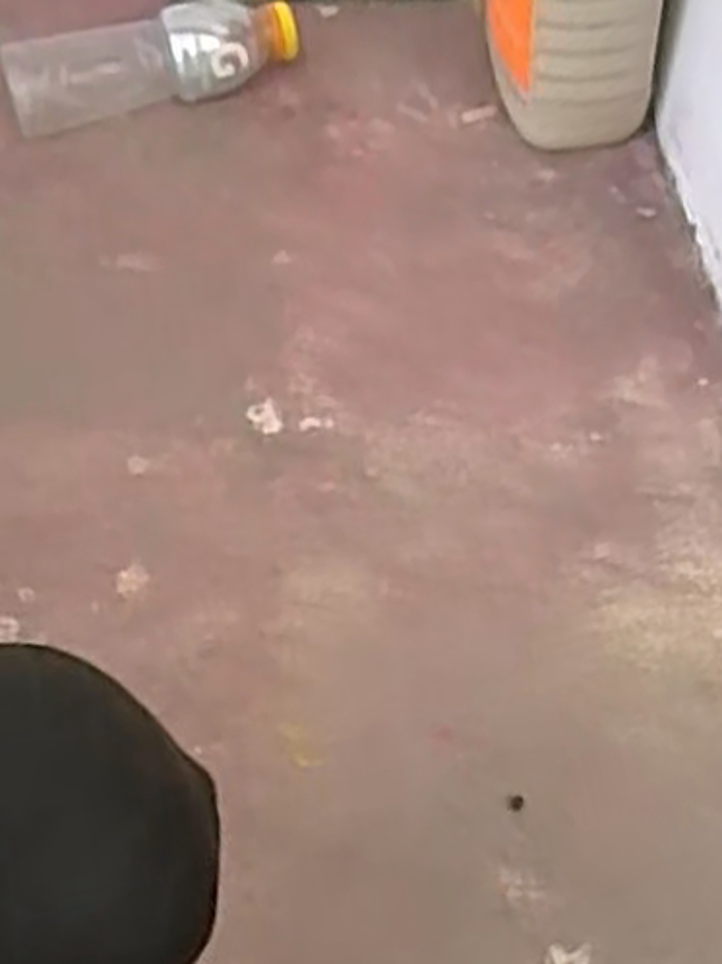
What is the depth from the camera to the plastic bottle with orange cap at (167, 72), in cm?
96.1
